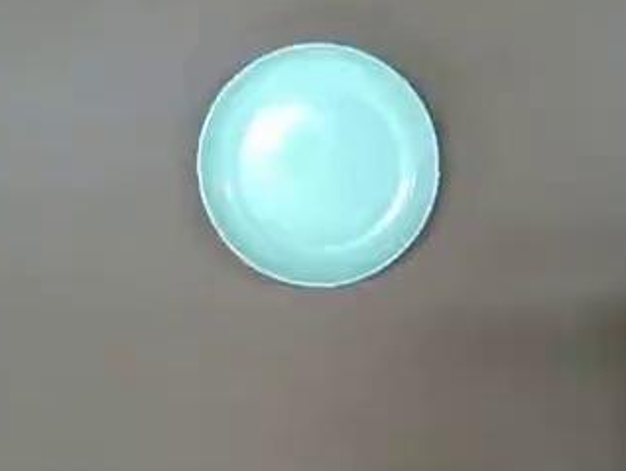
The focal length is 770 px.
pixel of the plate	(317, 164)
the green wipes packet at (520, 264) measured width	no green wipes packet visible
